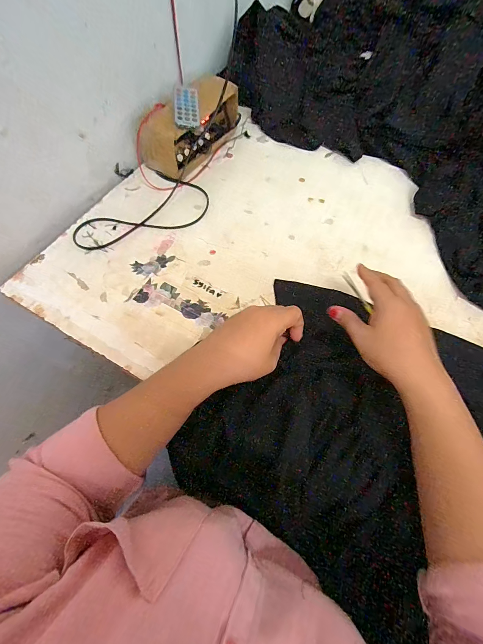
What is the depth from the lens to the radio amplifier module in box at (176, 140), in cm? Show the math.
Edges: (146, 166), (233, 83)
True size parallel to the image plane ≈ 20.7 cm
Size in pixels = √((233 - 146)² + (166 - 83)²) = 120 px
Focal length ≈ 310 px
Depth = focal length · true size / size in pixels = 310 · 20.7 / 120 = 53.5 cm
